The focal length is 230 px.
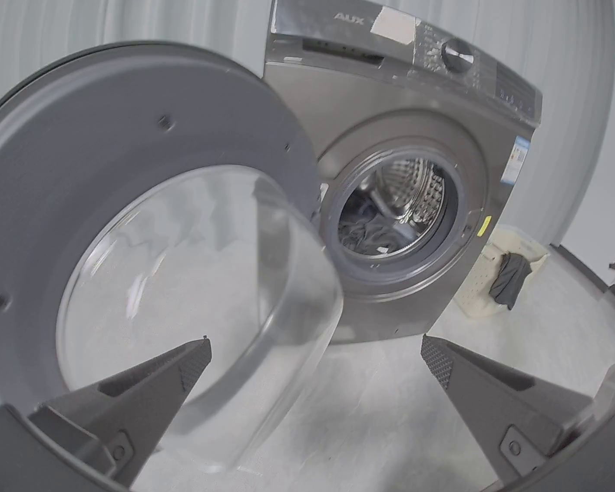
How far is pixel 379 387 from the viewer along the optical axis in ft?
1.95

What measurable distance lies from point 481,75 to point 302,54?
31.4 centimetres

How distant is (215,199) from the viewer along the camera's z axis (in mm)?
159

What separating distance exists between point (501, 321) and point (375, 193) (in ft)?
2.87

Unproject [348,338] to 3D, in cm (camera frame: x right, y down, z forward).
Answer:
(12.5, 29.1, 67.2)

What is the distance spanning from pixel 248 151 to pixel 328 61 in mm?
216

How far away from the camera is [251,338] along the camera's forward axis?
1.072 feet

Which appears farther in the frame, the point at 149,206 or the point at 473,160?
the point at 473,160

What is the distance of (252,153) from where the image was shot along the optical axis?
17.5 centimetres

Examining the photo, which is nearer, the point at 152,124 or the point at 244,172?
the point at 152,124

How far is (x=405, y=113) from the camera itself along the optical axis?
0.31m

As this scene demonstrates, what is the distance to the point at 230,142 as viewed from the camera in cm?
14.8

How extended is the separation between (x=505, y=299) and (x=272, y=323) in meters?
0.85

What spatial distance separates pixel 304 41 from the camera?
232mm

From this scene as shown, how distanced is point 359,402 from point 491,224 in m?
0.59

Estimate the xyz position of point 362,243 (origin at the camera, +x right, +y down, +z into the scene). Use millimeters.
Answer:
(144, -6, 589)

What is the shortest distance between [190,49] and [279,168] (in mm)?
133

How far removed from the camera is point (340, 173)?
1.225 feet

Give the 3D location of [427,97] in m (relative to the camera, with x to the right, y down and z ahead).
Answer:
(0.194, -0.238, 0.289)

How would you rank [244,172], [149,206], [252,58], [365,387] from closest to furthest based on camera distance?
[149,206] → [244,172] → [252,58] → [365,387]

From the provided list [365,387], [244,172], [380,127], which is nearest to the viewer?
[244,172]

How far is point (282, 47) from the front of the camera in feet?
0.79

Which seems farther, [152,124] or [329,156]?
[329,156]
